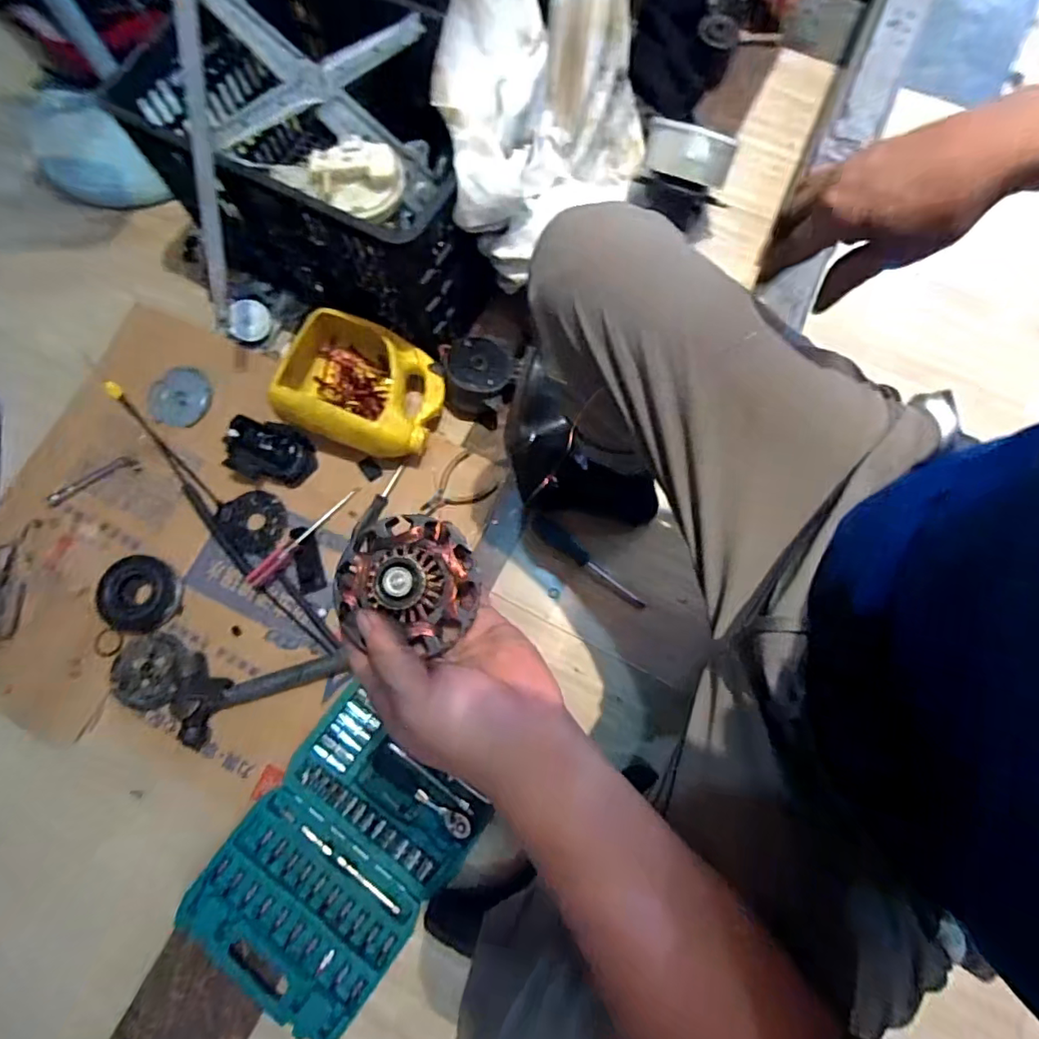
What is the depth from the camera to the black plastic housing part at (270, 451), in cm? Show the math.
Opposite edges: (223, 443), (318, 462)
Physical span across the view ≈ 14.2 cm
Apparent span = sqrt((318 - 223)^2 + (462 - 443)^2) = 97 px
Focal length ≈ 560 px
Depth = focal length * physical span / apparent span = 560 * 14.2 / 97 = 82.0 cm
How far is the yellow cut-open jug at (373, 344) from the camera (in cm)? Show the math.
Opposite edges: (285, 351), (436, 424)
Physical span across the view ≈ 25.1 cm
Apparent span = sqrt((436 - 285)^2 + (424 - 351)^2) = 168 px
Depth = focal length * physical span / apparent span = 560 * 25.1 / 168 = 83.7 cm
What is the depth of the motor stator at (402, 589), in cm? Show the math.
Opposite edges: (333, 590), (481, 590)
Physical span across the view ≈ 7.9 cm
Apparent span = 481 - 333 = 148 px
Depth = focal length * physical span / apparent span = 560 * 7.9 / 148 = 29.9 cm
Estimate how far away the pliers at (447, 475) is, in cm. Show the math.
Opposite edges: (420, 510), (498, 480)
Physical span across the view ≈ 12.6 cm
Apparent span = sqrt((498 - 420)^2 + (510 - 480)^2) = 84 px
Depth = focal length * physical span / apparent span = 560 * 12.6 / 84 = 84.0 cm
